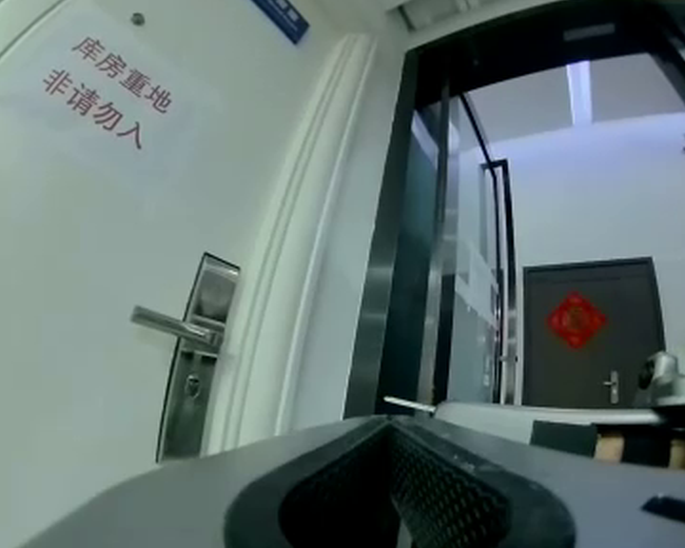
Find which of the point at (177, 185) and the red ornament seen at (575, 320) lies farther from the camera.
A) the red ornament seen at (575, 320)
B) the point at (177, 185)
A) the red ornament seen at (575, 320)
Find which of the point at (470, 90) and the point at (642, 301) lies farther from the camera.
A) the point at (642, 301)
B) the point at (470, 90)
A) the point at (642, 301)
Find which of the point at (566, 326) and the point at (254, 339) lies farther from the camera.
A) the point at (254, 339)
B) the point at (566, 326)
B) the point at (566, 326)
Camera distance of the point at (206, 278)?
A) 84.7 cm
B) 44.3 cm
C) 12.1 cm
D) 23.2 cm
B) 44.3 cm
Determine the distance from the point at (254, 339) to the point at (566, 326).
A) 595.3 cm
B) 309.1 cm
B) 309.1 cm
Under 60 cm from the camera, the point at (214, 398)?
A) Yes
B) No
A) Yes
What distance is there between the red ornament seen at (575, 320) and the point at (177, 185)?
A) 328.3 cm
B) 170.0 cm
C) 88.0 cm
A) 328.3 cm
